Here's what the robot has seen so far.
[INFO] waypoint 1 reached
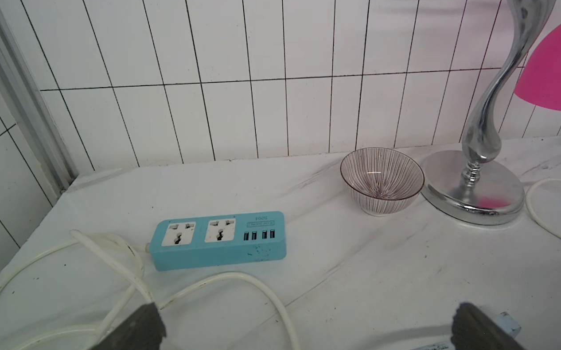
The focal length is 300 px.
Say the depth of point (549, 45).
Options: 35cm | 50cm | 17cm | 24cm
35cm

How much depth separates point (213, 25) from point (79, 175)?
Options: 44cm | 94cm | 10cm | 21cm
10cm

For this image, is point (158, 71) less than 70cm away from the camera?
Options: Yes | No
Yes

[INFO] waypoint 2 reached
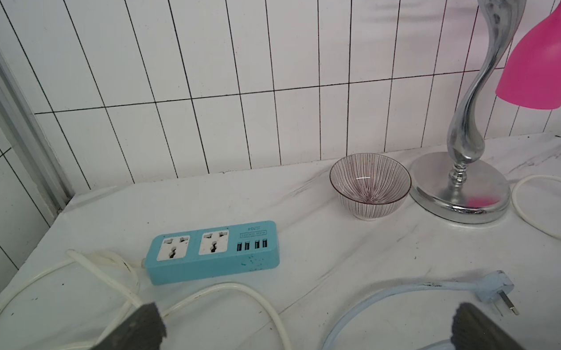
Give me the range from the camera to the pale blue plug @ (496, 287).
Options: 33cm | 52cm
33cm

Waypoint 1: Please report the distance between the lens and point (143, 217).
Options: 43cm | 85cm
43cm

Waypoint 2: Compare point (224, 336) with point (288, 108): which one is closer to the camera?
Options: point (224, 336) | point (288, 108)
point (224, 336)

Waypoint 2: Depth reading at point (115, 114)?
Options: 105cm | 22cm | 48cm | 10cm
48cm

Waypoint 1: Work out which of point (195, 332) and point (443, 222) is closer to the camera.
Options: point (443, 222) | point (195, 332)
point (195, 332)

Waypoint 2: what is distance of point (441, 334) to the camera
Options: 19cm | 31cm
31cm

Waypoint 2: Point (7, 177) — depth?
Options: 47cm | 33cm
47cm

